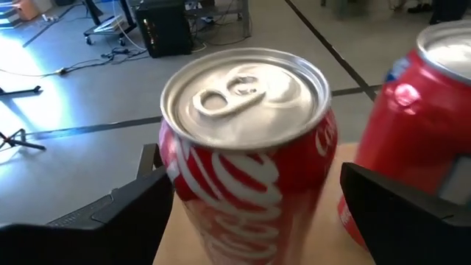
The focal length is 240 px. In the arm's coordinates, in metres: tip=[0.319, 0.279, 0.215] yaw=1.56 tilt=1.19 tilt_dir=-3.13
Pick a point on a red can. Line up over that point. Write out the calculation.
Red can: at (246, 147)
Where the gripper would land: (259, 175)
Error right in the picture: about -0.005 m
Error up in the picture: about -0.019 m, after correcting for the viewing angle (in raw pixels, the point is above the landing spot)
Picture right, in the arm's axes = (cos(yaw), sin(yaw)) = (cos(1.56), sin(1.56)) = (0.011, 1.000)
Picture up, in the arm's axes = (-sin(yaw), cos(yaw)) = (-1.000, 0.011)
Move = error right * picture right + error up * picture up = -0.005 * (0.011, 1.000) + (-0.019) * (-1.000, 0.011) = (0.019, -0.005) m
Goal = tip + move = (0.319, 0.279) + (0.019, -0.005) = (0.338, 0.274) m
Length of the move = sqrt(0.019^2 + (-0.005)^2) = 0.01965 m
Lined up to begin with (within 0.02 m)? 0.01965 < 0.02, so yes
